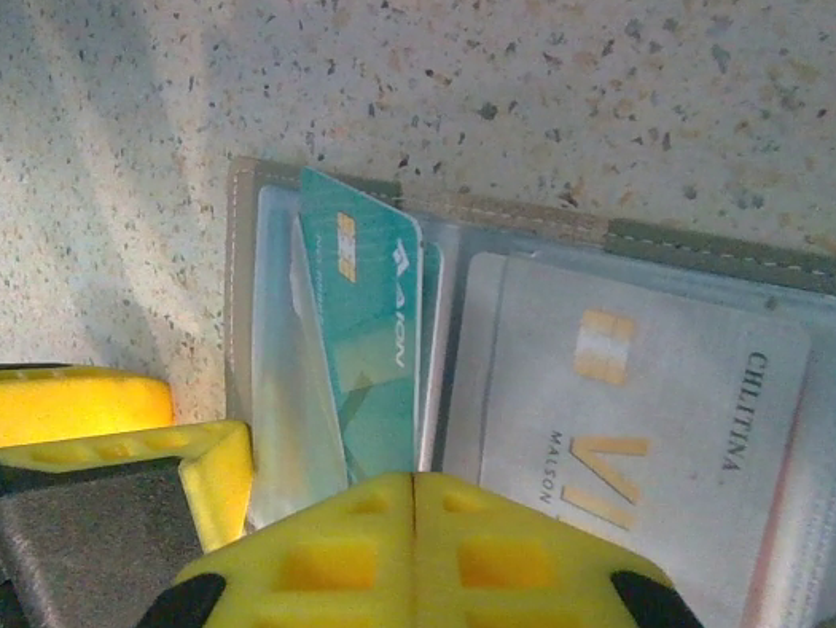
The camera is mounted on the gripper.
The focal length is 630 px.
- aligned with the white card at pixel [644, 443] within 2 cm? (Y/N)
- N
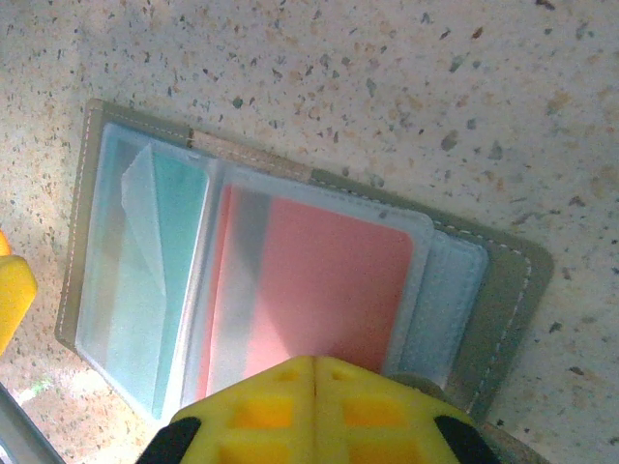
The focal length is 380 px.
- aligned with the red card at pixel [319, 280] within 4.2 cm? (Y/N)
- Y
